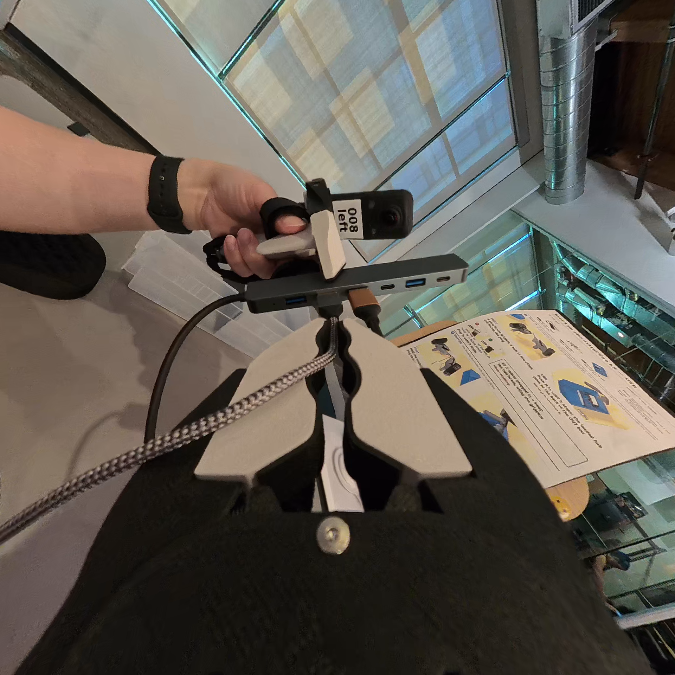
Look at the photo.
Prompt: Say the depth of the spot at pixel (621, 522). Reply in plain English.
Response: Roughly 4.07 m.

Prompt: How far does the spot at pixel (672, 355) lie from the point of view of this shot? Reply in plain English.
Response: Close to 3.12 m.

Prompt: Camera distance of the spot at pixel (420, 418)? Reply in plain English.
Response: Roughly 0.08 m.

Prompt: distance from camera to the spot at pixel (182, 268)? Reply in plain English.
Response: The camera is 0.37 m from the spot at pixel (182, 268).

Prompt: the depth at the spot at pixel (472, 186)? Reply in plain English.
Response: 3.24 m from the camera.

Prompt: Could you work out the distance between the spot at pixel (672, 108) and the spot at pixel (259, 107)? Reply in plain English.
Response: Roughly 3.35 m.

Prompt: How far does the camera sit from the spot at pixel (259, 107)? Reply in plain English.
Response: I'd estimate 2.31 m.

